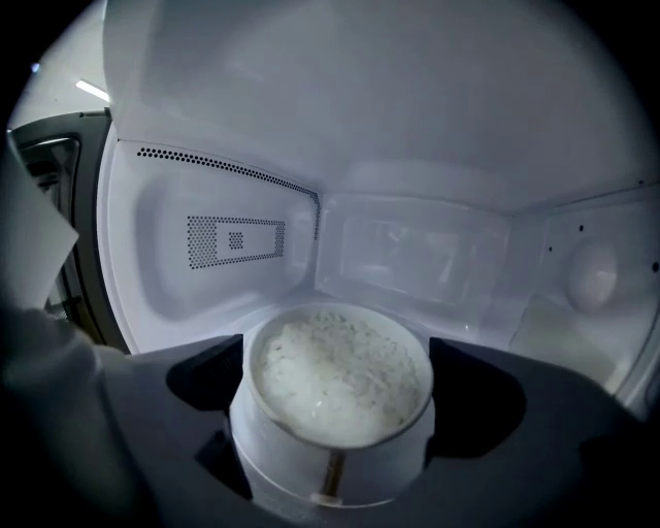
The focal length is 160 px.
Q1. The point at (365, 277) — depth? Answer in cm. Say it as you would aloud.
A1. Twenty-seven centimetres.

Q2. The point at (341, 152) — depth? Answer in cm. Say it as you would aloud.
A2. Sixteen centimetres.

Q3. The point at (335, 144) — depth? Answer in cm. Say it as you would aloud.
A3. Fifteen centimetres.

